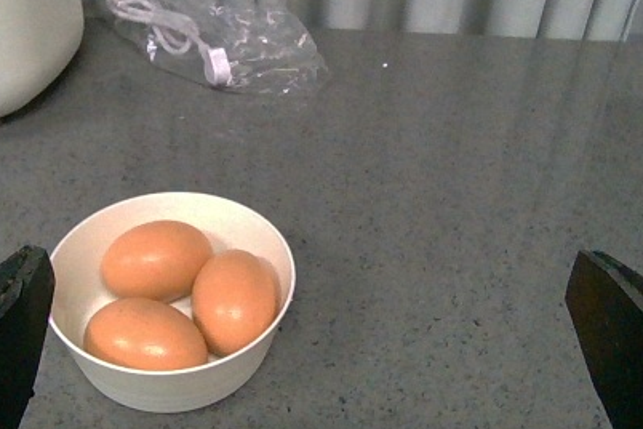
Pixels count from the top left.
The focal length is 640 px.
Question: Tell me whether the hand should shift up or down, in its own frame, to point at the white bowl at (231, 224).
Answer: Move down.

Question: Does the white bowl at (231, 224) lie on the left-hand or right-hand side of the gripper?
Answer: Left, I think.

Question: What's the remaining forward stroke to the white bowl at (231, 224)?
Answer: 197 millimeters in the pointing direction.

